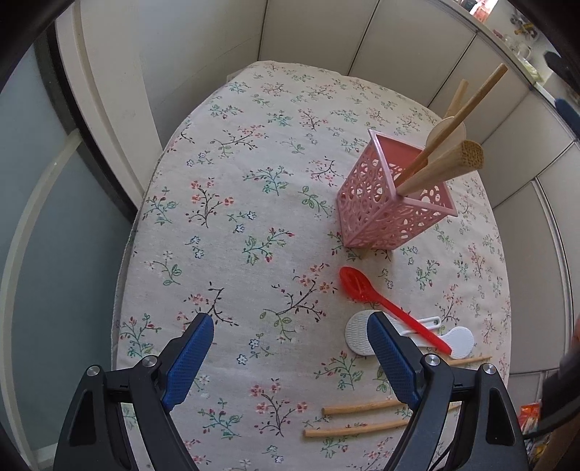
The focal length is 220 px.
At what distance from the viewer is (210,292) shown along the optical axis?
0.633 ft

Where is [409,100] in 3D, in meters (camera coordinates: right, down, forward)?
(0.300, -0.390, 0.408)

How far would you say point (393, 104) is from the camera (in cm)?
39.0

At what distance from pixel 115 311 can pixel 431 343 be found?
351mm

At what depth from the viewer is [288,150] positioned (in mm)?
272

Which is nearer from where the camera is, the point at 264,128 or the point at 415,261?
the point at 415,261

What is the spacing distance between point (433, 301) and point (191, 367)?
10.65 inches

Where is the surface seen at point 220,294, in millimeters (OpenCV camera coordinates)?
(-64, 36, 194)

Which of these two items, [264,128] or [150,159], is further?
[264,128]

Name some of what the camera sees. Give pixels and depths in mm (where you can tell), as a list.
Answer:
- pink lattice utensil holder [393, 203]: 146 mm
- floral tablecloth [253, 203]: 232 mm
- red slotted spoon [384, 304]: 218 mm
- pale wooden spoon [440, 136]

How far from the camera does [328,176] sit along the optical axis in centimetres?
26.9

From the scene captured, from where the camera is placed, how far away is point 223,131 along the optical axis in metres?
0.258

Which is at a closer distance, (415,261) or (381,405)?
(381,405)

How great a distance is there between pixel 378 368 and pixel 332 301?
0.089 m

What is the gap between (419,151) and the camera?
174 mm

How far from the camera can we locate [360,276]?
0.219m

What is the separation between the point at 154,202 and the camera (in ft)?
0.656

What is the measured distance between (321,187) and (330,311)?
143mm
